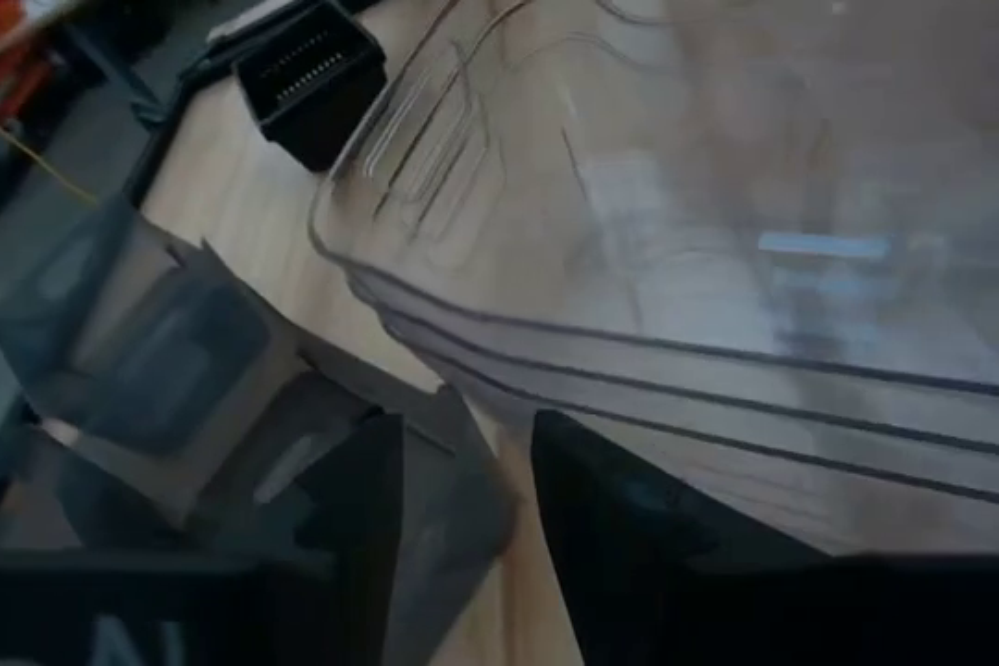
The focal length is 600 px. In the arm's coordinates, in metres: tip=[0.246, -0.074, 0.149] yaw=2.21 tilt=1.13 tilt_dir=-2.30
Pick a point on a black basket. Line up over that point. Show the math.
Black basket: at (313, 121)
Spot straight below the gripper: (627, 659)
Error right in the picture: about -0.143 m
Error up in the picture: about 0.382 m
Picture right, in the arm's axes = (cos(yaw), sin(yaw)) = (cos(2.21), sin(2.21)) = (-0.597, 0.803)
Picture up, in the arm's axes = (-sin(yaw), cos(yaw)) = (-0.803, -0.597)
Move = error right * picture right + error up * picture up = -0.143 * (-0.597, 0.803) + 0.382 * (-0.803, -0.597) = (-0.221, -0.343) m
Target = tip + move = (0.246, -0.074) + (-0.221, -0.343) = (0.025, -0.417) m
Length of the move = sqrt((-0.221)^2 + (-0.343)^2) = 0.408 m
Lined up before the move (within 0.02 m)? 0.408 >= 0.02, so no
